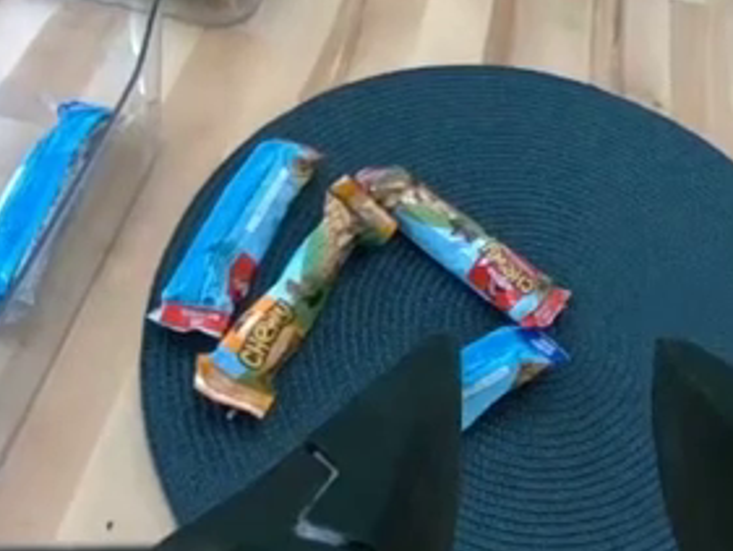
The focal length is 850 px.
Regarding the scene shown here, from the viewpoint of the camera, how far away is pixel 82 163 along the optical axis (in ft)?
1.457

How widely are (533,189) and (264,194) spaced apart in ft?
0.507

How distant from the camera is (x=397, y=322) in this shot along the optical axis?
0.427 meters

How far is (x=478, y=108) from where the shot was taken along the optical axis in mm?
515

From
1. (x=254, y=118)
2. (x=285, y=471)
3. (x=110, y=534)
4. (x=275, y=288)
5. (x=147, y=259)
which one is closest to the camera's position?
(x=285, y=471)

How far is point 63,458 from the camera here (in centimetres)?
38.4

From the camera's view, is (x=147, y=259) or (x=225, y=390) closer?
(x=225, y=390)

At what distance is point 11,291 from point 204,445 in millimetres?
114

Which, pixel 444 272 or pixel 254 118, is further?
pixel 254 118

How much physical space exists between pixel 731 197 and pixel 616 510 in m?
0.221

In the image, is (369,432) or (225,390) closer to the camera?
(369,432)

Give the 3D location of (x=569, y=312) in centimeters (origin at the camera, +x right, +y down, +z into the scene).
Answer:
(10.8, 1.9, 44.0)

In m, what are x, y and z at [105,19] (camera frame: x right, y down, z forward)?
(-0.158, -0.157, 0.534)

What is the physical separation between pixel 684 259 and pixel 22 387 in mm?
343

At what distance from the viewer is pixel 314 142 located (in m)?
0.489

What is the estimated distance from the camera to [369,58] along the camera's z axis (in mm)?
538

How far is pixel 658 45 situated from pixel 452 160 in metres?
0.202

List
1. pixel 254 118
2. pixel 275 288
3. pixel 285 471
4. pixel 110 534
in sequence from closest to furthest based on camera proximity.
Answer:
pixel 285 471 < pixel 110 534 < pixel 275 288 < pixel 254 118

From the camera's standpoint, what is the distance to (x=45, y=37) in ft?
1.709

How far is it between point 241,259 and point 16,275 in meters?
0.100

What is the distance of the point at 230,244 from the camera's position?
423 millimetres

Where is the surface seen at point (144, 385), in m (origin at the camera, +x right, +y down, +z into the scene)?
(-0.098, 0.049, 0.401)

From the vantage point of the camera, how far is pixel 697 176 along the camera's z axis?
0.500m
